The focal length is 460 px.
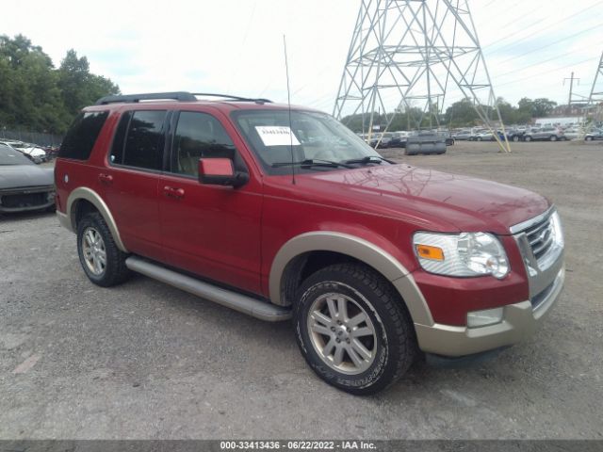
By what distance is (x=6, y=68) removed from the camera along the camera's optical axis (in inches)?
1877

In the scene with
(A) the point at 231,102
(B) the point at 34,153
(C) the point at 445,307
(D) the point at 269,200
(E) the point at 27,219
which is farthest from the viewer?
(B) the point at 34,153

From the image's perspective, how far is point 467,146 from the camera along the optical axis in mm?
38594

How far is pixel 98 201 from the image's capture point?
465cm

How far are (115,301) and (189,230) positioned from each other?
1350 mm

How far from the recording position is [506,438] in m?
2.55

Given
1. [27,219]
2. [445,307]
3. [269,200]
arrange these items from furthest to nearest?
[27,219] > [269,200] > [445,307]

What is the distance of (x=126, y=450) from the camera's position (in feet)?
8.15

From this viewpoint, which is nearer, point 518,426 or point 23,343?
point 518,426

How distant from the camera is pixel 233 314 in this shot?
4.20 meters

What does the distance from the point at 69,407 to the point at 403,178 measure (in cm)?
270

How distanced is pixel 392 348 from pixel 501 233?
90 cm

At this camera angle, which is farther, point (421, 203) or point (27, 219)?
point (27, 219)

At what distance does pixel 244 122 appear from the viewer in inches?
142

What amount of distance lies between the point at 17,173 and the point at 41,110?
2164 inches

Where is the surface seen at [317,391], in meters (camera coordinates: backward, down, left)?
(-3.01, 1.08, -0.11)

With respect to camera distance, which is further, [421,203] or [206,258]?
[206,258]

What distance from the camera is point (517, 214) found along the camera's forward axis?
2.81m

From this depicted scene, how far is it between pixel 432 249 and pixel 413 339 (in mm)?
595

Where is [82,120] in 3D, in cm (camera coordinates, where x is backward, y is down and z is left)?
(-505, -116, 240)

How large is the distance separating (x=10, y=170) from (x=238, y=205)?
733 cm

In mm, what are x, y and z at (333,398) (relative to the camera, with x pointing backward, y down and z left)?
(-2932, 1097, -200)

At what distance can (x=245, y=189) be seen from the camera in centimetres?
332
